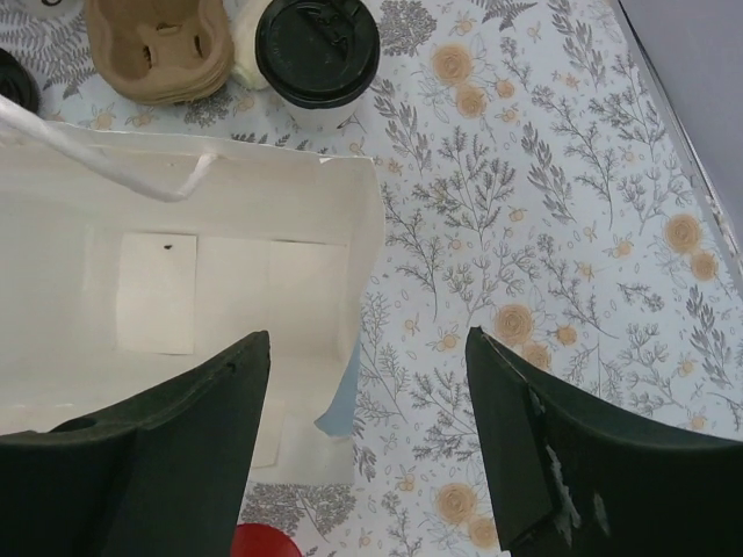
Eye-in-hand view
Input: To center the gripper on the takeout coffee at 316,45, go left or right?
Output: left
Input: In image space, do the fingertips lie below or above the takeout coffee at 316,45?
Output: below
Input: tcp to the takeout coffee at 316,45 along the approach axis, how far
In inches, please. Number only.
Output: 9.9
